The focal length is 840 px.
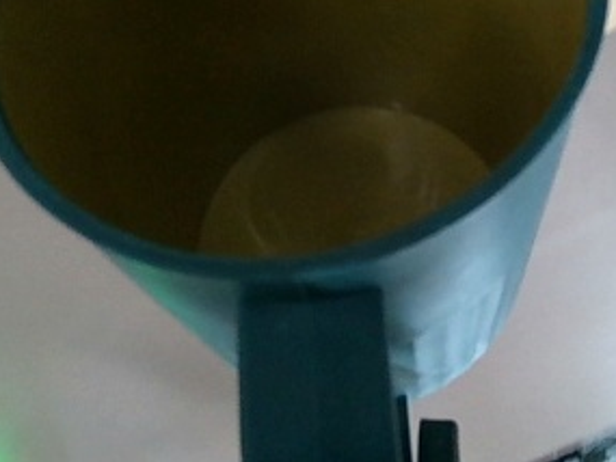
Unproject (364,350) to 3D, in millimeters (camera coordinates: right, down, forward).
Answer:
(7, 14, 103)

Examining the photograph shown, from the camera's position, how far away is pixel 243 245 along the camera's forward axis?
185 millimetres

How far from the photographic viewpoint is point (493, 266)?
0.118 meters

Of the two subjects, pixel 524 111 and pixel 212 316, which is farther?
pixel 524 111

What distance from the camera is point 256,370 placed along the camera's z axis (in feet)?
0.341

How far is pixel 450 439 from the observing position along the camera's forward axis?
151mm

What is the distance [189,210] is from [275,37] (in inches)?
1.60

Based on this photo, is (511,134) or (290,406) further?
(511,134)

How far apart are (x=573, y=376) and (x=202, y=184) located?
1087 mm

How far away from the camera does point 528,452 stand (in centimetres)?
141.3

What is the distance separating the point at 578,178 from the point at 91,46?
0.652m

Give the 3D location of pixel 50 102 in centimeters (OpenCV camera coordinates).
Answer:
(-3.9, -2.0, 13.2)

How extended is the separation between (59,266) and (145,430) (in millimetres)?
326

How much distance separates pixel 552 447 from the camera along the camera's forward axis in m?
1.444

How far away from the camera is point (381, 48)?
0.577ft

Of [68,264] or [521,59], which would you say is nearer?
[521,59]

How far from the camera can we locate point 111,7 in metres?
0.144

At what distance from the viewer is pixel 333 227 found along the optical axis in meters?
0.187

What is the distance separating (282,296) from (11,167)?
3.8 centimetres

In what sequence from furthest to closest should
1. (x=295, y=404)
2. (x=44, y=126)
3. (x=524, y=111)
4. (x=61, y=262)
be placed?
1. (x=61, y=262)
2. (x=524, y=111)
3. (x=44, y=126)
4. (x=295, y=404)

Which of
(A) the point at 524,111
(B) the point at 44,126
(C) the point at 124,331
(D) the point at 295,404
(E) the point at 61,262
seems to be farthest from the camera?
(C) the point at 124,331

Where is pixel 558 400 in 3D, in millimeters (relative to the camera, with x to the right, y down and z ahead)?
(376, 255, 1233)

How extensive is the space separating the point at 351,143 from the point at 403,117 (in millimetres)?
13
